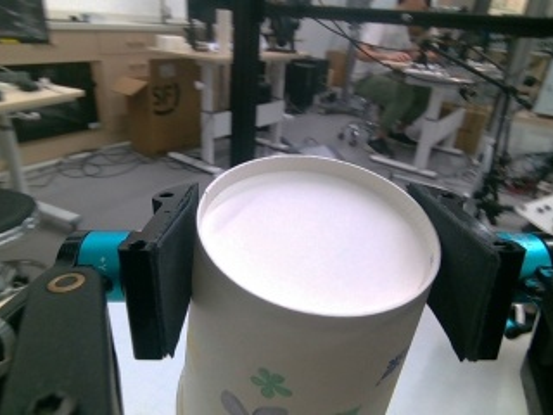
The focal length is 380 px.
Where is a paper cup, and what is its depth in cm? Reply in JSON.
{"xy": [318, 246], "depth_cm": 9.0}
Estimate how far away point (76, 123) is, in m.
2.61
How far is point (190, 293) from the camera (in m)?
0.09
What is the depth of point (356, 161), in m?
2.80
